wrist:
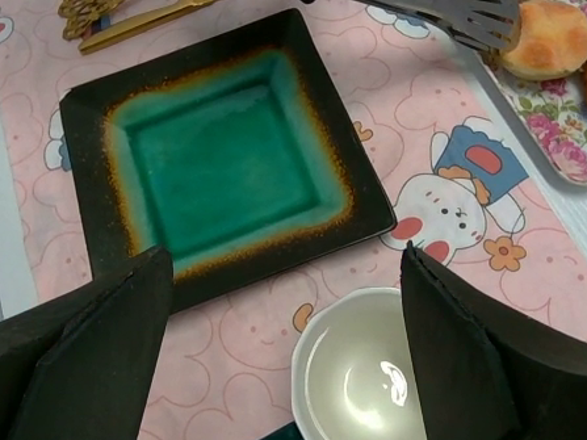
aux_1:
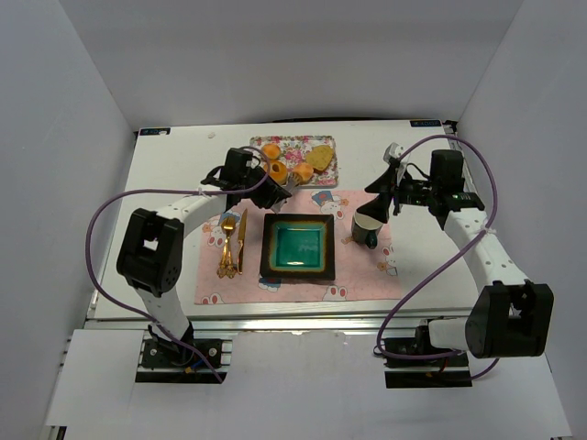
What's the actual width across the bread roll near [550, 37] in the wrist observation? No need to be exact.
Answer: 5 cm
